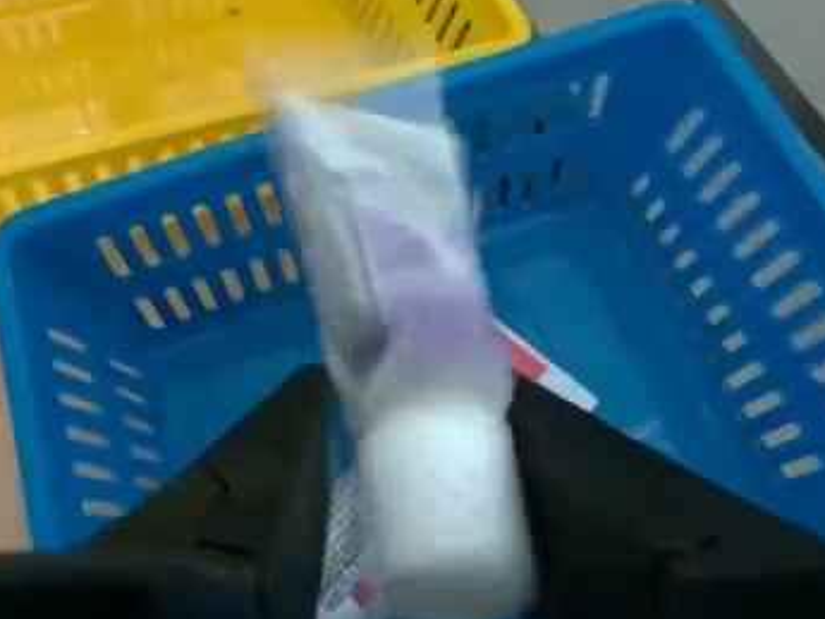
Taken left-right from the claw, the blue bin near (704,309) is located 7.6 centimeters to the right.
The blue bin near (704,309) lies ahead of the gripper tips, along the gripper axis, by 6.7 centimeters.
